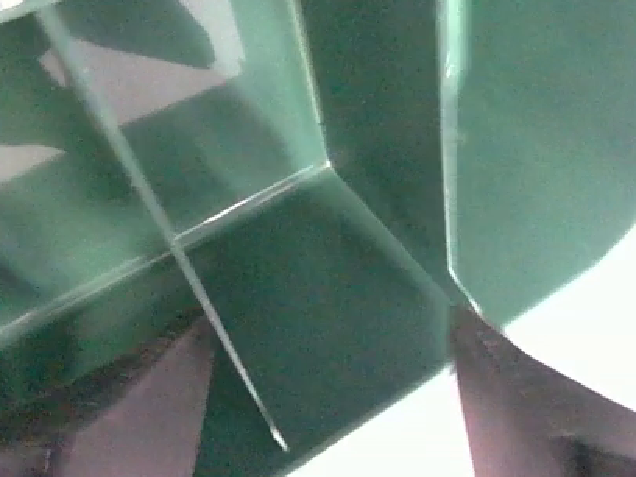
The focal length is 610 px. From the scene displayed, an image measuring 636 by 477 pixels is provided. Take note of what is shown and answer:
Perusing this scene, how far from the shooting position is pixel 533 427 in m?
0.077

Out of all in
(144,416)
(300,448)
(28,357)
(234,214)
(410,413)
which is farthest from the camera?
(410,413)

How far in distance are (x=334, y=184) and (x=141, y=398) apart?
130 mm

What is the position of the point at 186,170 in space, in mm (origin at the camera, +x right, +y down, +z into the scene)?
(-41, -21, 193)

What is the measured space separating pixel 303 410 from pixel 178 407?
48 mm

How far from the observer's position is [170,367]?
106 millimetres

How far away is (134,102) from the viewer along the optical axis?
0.172 metres

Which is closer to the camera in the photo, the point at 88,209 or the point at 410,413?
the point at 88,209

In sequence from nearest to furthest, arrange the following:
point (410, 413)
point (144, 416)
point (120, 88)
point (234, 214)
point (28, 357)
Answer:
point (144, 416) → point (120, 88) → point (28, 357) → point (234, 214) → point (410, 413)

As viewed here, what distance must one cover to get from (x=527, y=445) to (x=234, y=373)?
0.106 m

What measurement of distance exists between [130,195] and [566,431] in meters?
0.149

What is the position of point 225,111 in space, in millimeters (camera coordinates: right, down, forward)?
(-28, -38, 187)

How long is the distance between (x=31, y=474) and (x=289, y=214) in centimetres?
15.0

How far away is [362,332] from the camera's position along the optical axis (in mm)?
172

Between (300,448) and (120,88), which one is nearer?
(300,448)

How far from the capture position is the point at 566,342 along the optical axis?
262mm

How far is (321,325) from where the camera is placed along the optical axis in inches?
6.94

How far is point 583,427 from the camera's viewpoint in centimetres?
7.3

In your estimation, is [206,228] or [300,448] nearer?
[300,448]

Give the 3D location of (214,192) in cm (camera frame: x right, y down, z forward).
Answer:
(-3.3, -1.5, 20.2)

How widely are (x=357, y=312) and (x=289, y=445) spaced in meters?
0.045

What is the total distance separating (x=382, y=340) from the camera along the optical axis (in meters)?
0.169

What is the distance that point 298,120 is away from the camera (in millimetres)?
202
